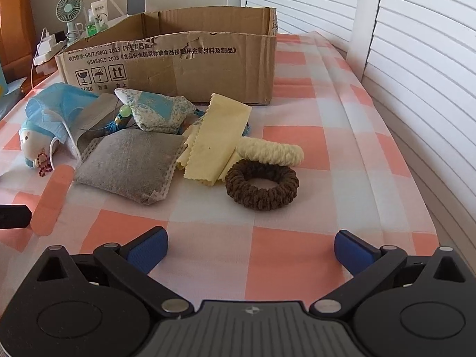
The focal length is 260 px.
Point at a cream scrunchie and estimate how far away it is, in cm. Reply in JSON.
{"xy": [269, 155], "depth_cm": 16.7}
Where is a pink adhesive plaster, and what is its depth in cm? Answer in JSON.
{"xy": [53, 200], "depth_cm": 15.7}
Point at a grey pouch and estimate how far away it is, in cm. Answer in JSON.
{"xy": [127, 167], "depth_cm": 17.4}
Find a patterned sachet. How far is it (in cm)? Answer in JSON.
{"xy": [156, 110], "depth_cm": 19.3}
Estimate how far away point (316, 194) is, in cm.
17.8
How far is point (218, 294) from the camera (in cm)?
12.5
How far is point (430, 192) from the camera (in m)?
0.311
